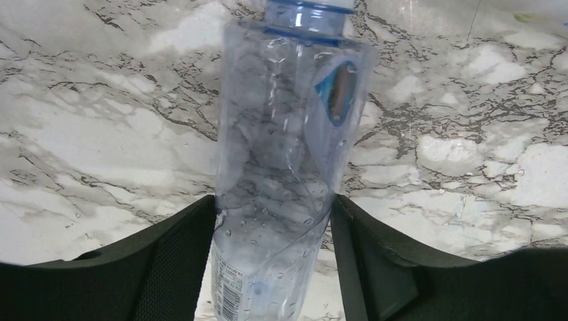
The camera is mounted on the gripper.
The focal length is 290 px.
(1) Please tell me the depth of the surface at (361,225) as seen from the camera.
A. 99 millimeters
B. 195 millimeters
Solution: A
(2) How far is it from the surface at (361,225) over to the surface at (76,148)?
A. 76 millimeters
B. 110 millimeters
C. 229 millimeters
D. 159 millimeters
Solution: D
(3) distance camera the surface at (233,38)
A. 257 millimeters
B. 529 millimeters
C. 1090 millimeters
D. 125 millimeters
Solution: D
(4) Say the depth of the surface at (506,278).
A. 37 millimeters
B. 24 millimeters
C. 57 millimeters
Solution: A
